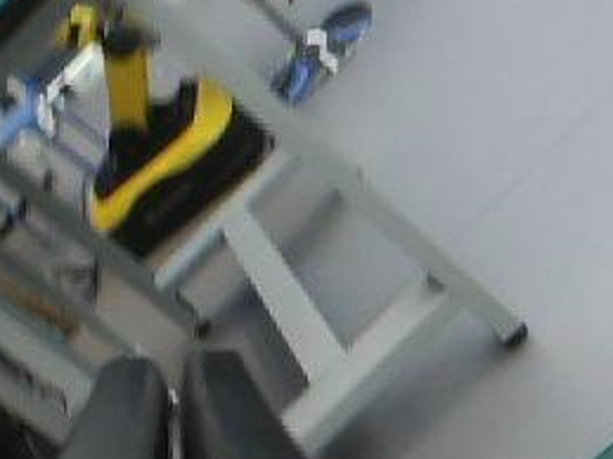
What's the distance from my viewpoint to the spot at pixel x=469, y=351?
It's about 1.845 meters away.
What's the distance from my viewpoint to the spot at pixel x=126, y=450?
It's about 0.096 meters away.
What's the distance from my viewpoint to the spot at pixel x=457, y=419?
It's about 1.754 meters away.
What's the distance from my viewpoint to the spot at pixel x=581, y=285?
It's about 1.777 meters away.
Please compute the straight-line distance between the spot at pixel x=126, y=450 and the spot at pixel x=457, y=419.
Looks like 1.692 meters.
